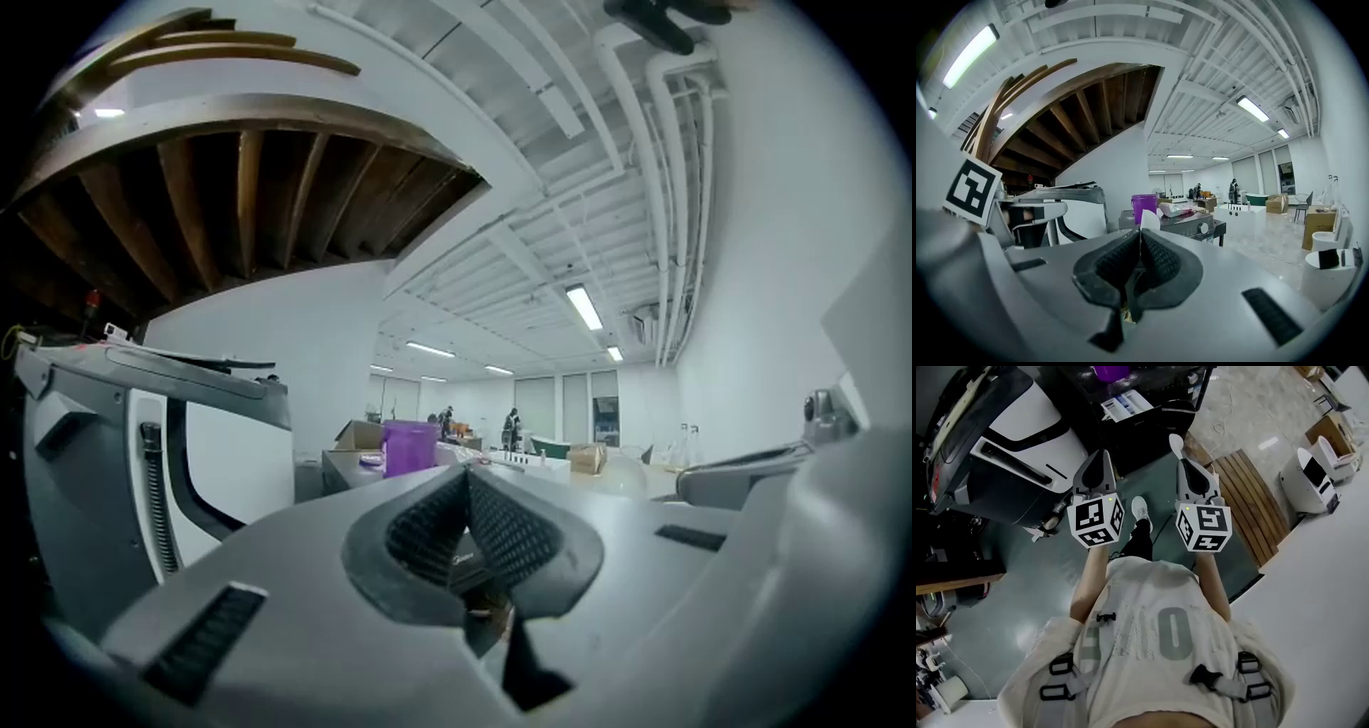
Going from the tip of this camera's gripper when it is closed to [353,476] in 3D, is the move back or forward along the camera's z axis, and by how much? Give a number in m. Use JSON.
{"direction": "forward", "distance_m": 0.398}

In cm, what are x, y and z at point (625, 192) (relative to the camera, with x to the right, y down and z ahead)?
(123.9, -126.5, 110.2)

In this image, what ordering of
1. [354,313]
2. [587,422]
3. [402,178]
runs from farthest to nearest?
[587,422]
[354,313]
[402,178]

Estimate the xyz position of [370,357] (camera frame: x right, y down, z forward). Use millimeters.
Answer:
(-823, -41, 1920)

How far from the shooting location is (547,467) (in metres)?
2.748

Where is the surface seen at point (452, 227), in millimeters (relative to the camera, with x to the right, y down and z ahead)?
(-53, -1017, 1453)

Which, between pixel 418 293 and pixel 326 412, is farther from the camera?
pixel 418 293

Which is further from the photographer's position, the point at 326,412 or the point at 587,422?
the point at 587,422

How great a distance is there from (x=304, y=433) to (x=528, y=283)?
2.739m

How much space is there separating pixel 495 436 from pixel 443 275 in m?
4.891

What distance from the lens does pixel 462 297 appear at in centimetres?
290.9

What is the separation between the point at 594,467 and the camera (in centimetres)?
379.4

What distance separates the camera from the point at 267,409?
0.376 m

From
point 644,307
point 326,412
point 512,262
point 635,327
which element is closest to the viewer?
point 326,412

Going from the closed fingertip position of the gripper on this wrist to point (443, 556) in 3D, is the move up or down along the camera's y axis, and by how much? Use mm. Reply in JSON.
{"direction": "down", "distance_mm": 34}

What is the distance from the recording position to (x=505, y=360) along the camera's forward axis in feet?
17.708

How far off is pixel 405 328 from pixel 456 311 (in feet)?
3.943

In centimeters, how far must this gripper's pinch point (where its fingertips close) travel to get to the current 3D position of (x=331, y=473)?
70.3

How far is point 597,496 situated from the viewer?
65 millimetres

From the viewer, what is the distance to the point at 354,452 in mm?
819

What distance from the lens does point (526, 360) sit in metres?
5.300

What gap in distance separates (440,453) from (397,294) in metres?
2.536

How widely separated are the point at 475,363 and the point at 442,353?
1061 mm

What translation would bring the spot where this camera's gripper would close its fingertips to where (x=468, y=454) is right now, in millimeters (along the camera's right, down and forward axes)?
(22, 266, 596)

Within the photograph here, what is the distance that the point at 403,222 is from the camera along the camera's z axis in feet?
4.729

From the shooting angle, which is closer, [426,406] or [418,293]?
[418,293]

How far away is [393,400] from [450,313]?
126.20 inches
